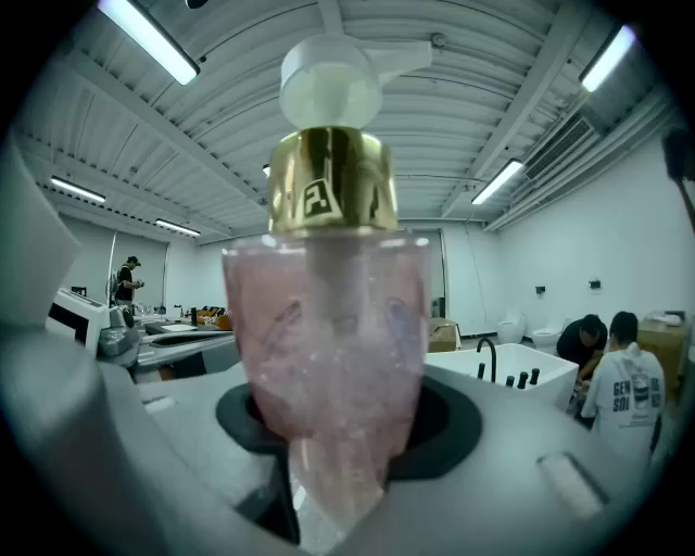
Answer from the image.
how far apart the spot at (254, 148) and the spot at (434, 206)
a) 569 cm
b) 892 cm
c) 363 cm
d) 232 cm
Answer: c
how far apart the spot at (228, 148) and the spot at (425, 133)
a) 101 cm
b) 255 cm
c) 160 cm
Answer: b
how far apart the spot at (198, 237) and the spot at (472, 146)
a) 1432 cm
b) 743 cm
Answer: b
